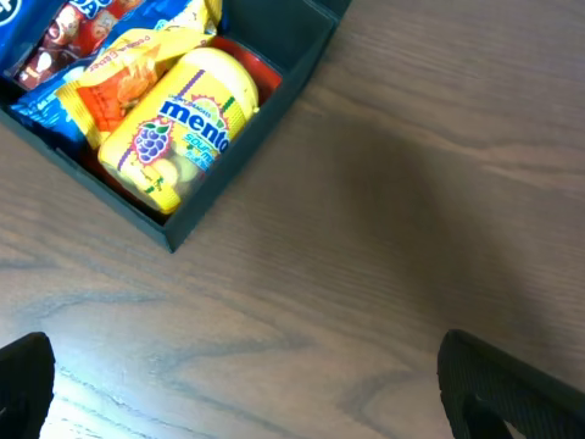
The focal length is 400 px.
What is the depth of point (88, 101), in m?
0.247
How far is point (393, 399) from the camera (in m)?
0.287
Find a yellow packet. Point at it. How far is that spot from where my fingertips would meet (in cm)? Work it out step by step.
Where the fingertips would meet: pixel (239, 362), depth: about 9.5 cm
Yellow packet: pixel (99, 98), depth: about 24.7 cm
Forward = object depth - fingertip depth = 24.7 - 9.5 = 15.2 cm
Right of the fingertips: about -8.8 cm
Down from the fingertips: about -11.0 cm
Total distance = sqrt(forward^2 + right^2 + down^2) = sqrt(15.2^2 + (-8.8)^2 + (-11.0)^2) = 20.7 cm
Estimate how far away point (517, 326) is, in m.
0.310
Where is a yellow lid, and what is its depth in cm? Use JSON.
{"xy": [207, 59], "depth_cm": 24.8}
